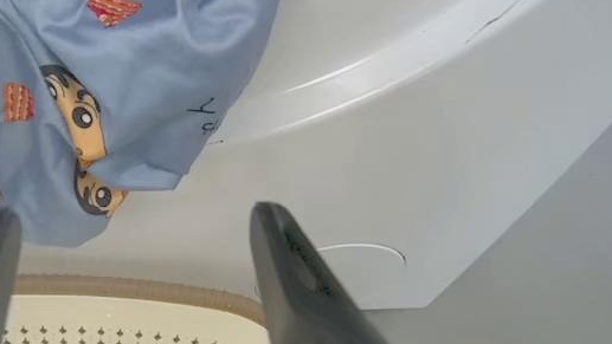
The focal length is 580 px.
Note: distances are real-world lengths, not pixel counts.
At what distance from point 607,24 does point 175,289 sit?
0.252 metres

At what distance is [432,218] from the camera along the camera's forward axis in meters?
0.408

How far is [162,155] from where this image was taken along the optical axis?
22.5 cm

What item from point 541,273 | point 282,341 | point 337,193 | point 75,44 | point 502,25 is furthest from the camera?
point 541,273

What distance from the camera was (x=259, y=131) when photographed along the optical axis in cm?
29.4

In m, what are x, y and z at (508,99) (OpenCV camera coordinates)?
(0.098, -0.036, 0.318)

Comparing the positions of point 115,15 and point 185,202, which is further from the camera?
point 185,202

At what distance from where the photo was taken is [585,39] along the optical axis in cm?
29.4

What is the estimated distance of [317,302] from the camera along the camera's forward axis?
0.283 feet

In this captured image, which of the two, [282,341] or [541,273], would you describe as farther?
[541,273]

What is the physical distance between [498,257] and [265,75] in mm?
389

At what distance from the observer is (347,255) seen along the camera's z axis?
428 mm

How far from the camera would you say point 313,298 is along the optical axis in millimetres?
87

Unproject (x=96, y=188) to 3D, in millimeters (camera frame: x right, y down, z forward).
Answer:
(-85, 8, 230)

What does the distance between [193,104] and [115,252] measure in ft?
0.595

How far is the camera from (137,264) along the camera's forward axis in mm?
376

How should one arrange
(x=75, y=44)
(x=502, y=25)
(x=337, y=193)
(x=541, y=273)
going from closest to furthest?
(x=75, y=44), (x=502, y=25), (x=337, y=193), (x=541, y=273)

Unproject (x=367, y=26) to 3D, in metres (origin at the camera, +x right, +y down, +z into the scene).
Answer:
(0.028, -0.066, 0.275)

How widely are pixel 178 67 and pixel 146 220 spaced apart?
0.534 ft

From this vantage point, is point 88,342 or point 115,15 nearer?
point 115,15

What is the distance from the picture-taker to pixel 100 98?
0.190 meters

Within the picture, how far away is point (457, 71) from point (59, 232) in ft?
0.642

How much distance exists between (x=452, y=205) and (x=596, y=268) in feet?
0.963
